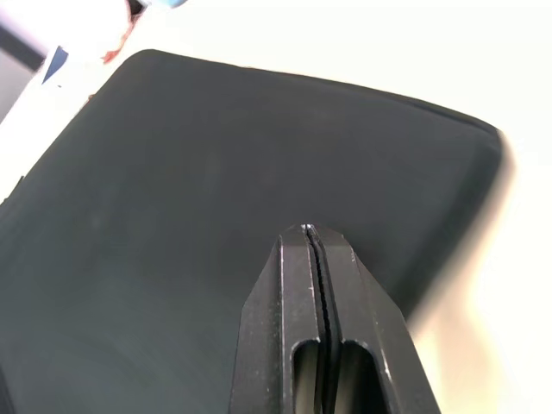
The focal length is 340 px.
Checking: how far is the point at (485,166) from my camera right now (centimeters)? Roughly is fine.
=> 11 cm or so.
Which lies at a shorter distance from the camera: the point at (354,289) or the point at (129,18)?
=> The point at (354,289), I think.
Out of the point at (341,392) and the point at (479,199), which is closer in?
=> The point at (341,392) is closer to the camera.
